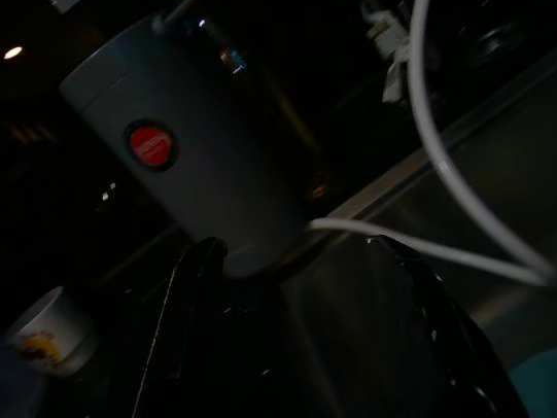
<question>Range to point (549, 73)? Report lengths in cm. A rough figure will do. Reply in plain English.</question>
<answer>The camera sees point (549, 73) at a depth of 42 cm.</answer>
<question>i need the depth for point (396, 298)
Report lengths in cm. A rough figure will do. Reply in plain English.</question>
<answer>The distance from the camera to point (396, 298) is 9 cm.</answer>
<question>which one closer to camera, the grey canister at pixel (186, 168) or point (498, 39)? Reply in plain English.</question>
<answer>Between the grey canister at pixel (186, 168) and point (498, 39), the one that comes first in depth is the grey canister at pixel (186, 168).</answer>
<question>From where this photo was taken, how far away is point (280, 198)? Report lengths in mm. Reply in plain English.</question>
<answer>The range from the camera to point (280, 198) is 398 mm.</answer>
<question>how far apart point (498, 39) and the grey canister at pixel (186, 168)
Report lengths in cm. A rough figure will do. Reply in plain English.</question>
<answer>Going straight from point (498, 39) to the grey canister at pixel (186, 168) covers 38 cm.</answer>
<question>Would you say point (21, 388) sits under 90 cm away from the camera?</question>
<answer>yes</answer>
